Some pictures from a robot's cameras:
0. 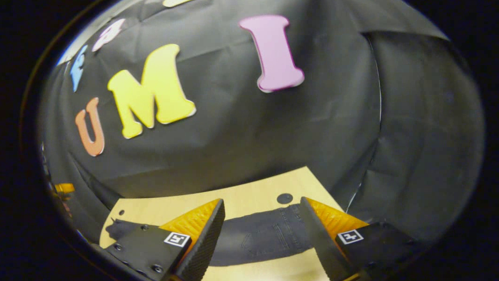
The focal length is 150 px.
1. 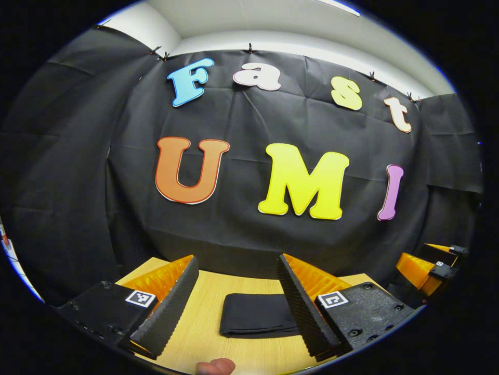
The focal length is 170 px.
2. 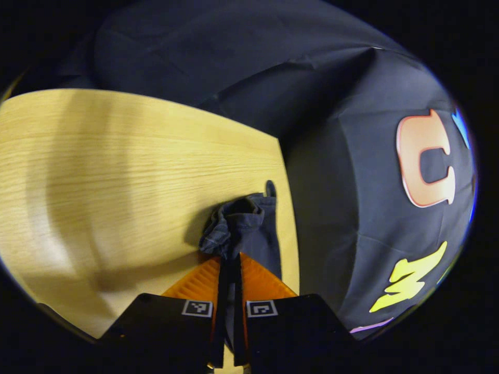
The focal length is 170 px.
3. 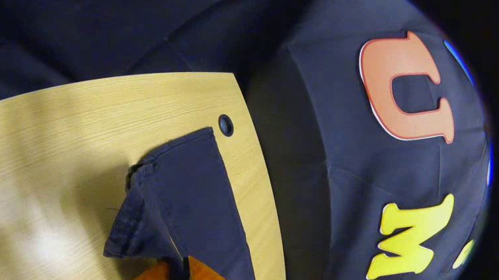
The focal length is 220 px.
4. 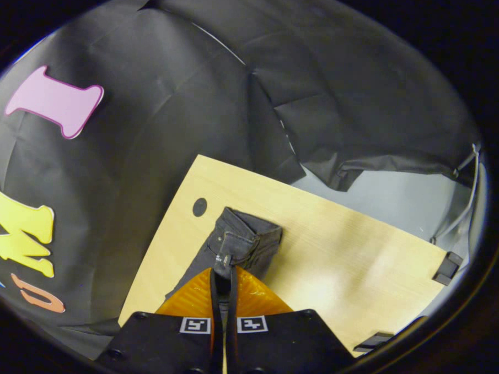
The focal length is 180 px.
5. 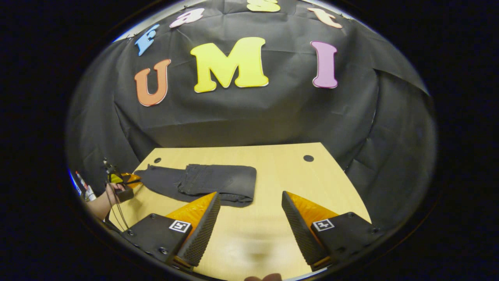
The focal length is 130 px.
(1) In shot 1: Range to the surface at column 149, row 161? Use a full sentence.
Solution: The distance from the camera to the surface at column 149, row 161 comes out to 611 mm.
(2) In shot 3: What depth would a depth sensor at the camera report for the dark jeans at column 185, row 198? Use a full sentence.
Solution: Relative to the camera, the dark jeans at column 185, row 198 sit at a depth of 323 mm.
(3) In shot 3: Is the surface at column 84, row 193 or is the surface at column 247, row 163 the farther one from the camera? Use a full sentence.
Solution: Of the surface at column 84, row 193 and the surface at column 247, row 163, the one with the larger depth is the surface at column 247, row 163.
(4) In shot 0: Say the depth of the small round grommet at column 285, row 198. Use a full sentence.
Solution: From the lens, the small round grommet at column 285, row 198 is about 472 mm away.
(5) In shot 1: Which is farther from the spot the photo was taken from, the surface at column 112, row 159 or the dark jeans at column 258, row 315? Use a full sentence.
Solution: Out of the surface at column 112, row 159 and the dark jeans at column 258, row 315, the one further from the camera is the surface at column 112, row 159.
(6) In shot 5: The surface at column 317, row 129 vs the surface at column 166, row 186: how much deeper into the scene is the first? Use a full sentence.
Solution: Subtracting the depth of the surface at column 166, row 186 from that of the surface at column 317, row 129 gives 241 mm.
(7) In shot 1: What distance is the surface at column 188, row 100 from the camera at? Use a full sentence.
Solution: The estimated depth of the surface at column 188, row 100 from the camera is 603 mm.
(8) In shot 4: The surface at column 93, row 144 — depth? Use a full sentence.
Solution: The surface at column 93, row 144 has a depth from the camera of 304 mm.
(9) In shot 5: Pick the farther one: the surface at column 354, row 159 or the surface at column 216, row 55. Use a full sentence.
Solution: Seen from the camera, of the surface at column 354, row 159 and the surface at column 216, row 55 the further one is the surface at column 354, row 159.
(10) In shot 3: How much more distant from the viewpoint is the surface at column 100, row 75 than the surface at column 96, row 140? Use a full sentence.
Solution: Seen from the camera, the surface at column 100, row 75 lies further off than the surface at column 96, row 140 by about 357 mm.
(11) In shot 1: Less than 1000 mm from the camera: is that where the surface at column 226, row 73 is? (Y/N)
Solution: Y
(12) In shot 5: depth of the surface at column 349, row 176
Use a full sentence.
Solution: The depth of the surface at column 349, row 176 is 779 mm.
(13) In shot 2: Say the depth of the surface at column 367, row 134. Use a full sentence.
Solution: The surface at column 367, row 134 sits 312 mm from the camera.
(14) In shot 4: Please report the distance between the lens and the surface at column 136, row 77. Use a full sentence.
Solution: In camera coordinates, the surface at column 136, row 77 has a depth of 316 mm.
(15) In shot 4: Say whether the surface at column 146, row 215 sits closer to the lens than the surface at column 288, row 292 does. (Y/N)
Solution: N
